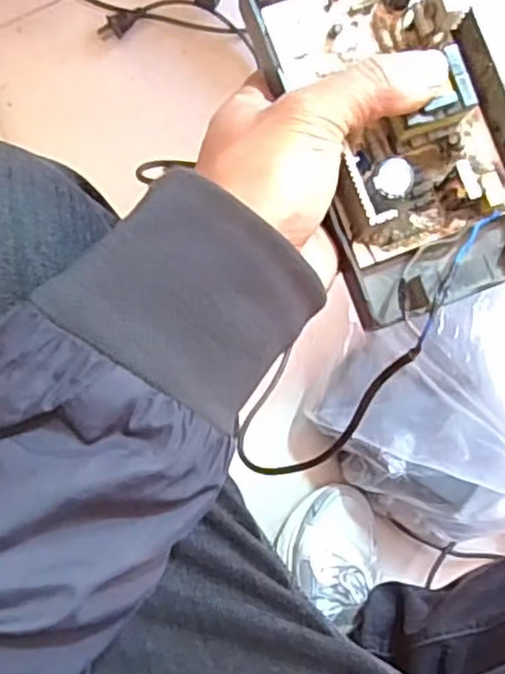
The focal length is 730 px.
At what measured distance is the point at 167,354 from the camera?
0.255 m

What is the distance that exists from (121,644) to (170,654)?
0.023m

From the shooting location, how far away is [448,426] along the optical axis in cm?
63.0

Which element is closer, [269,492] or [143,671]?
[143,671]

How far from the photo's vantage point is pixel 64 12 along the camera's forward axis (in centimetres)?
80.2

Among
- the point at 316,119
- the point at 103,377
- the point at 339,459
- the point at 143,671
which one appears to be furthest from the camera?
the point at 339,459

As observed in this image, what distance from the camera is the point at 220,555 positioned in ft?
1.094

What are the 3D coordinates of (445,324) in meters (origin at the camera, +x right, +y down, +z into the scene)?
(0.165, -0.011, 0.615)

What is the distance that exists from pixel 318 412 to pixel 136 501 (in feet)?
1.680

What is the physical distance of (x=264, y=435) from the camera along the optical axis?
804 millimetres

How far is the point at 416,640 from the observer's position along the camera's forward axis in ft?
1.910

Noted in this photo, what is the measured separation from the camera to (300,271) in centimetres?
27.4

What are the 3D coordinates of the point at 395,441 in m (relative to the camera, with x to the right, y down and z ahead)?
(0.140, 0.103, 0.705)

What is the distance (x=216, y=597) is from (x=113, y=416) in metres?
0.128

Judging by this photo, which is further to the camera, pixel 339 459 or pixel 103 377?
pixel 339 459

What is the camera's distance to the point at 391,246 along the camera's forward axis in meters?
0.325

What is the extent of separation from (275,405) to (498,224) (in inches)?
19.49

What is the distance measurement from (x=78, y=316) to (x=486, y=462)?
0.436m

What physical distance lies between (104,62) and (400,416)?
1.615 feet

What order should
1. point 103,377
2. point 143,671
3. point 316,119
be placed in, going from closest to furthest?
point 103,377 < point 316,119 < point 143,671

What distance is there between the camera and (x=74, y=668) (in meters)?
0.250

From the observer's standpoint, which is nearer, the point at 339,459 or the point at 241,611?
the point at 241,611

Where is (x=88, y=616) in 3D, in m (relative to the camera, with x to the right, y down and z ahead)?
(-0.054, 0.092, 0.237)
